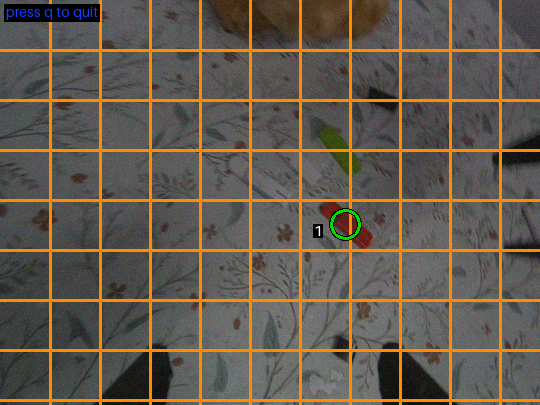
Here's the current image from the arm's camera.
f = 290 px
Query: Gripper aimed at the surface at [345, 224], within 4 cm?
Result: No.
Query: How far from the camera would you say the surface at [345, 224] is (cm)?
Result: ~28.6 cm.
